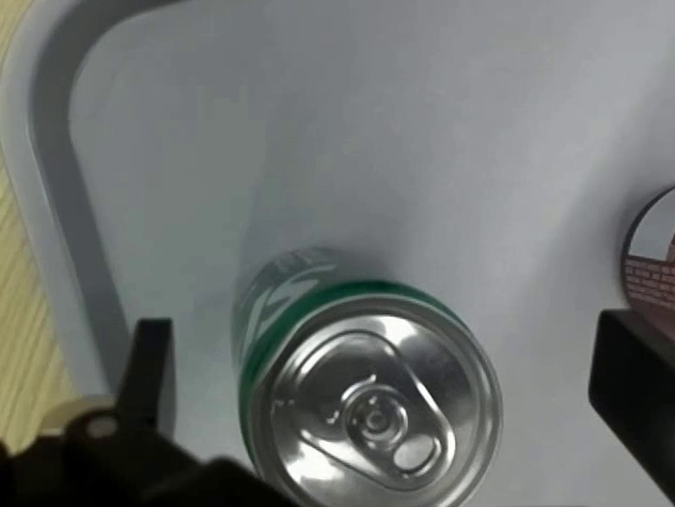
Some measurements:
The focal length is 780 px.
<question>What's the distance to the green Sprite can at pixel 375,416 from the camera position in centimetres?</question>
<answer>roughly 17.6 centimeters</answer>
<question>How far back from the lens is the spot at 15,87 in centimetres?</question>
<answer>roughly 24.2 centimeters</answer>
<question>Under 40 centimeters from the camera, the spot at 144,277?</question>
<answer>yep</answer>
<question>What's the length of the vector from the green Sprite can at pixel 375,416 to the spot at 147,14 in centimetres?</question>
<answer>roughly 16.1 centimeters</answer>
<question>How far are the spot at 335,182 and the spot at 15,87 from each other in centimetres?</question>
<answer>roughly 11.1 centimeters</answer>
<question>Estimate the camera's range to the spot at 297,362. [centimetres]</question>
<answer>roughly 17.4 centimeters</answer>
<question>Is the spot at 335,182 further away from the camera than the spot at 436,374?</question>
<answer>yep</answer>
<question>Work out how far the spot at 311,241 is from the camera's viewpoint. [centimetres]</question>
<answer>roughly 27.3 centimeters</answer>
